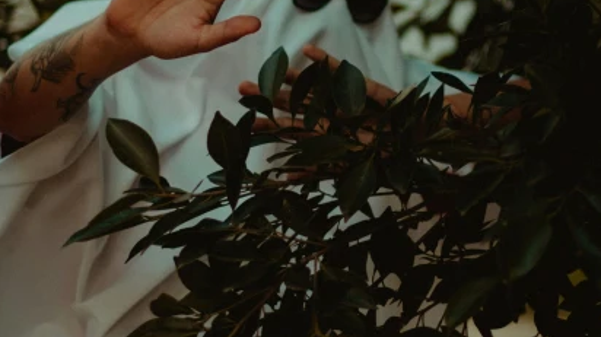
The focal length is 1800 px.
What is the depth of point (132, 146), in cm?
145.9
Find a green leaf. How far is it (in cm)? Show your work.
Position in the image: (229, 153)
Edges: (219, 113), (235, 206)
Apparent size = sqrt((235 - 219)^2 + (206 - 113)^2) = 94 px
Real size ≈ 7.3 cm
Distance from the camera = focal length * real size / apparent size = 1800 * 7.3 / 94 = 139.8 cm
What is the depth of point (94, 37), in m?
1.75
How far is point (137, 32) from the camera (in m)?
1.71
